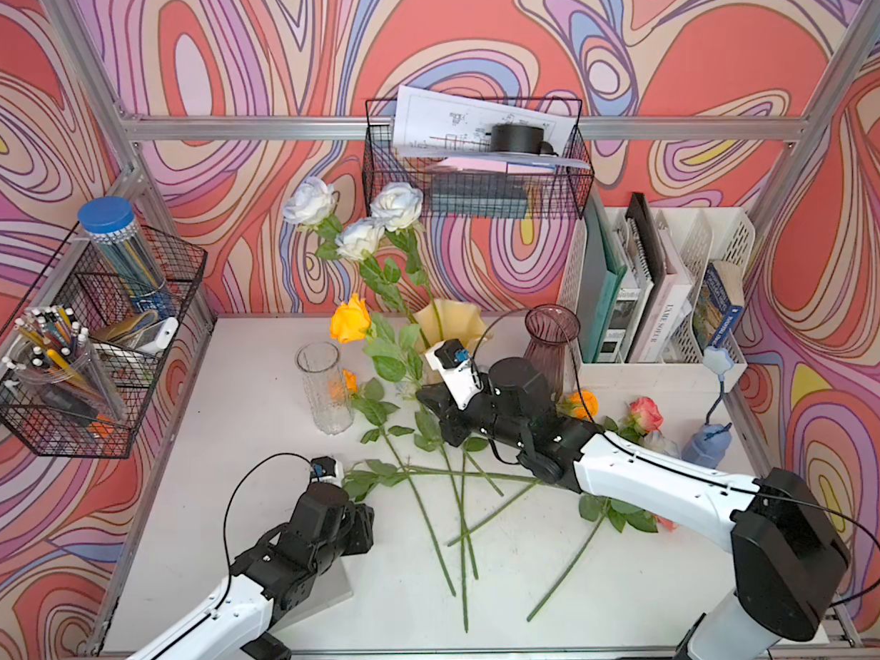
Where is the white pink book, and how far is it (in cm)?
(673, 289), 89.3 cm
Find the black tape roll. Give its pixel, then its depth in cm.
(529, 138), 83.7 cm
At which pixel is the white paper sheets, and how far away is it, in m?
(430, 123), 0.871 m
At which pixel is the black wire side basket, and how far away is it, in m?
(72, 372), 0.625 m
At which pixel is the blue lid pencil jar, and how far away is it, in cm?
(111, 221), 70.1 cm
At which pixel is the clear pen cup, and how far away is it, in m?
(50, 352), 0.576 m
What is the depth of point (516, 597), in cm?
83.9
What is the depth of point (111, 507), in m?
0.91
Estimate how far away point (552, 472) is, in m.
0.61
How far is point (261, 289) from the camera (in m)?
1.21
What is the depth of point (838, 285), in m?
0.86
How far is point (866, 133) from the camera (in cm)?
81.2
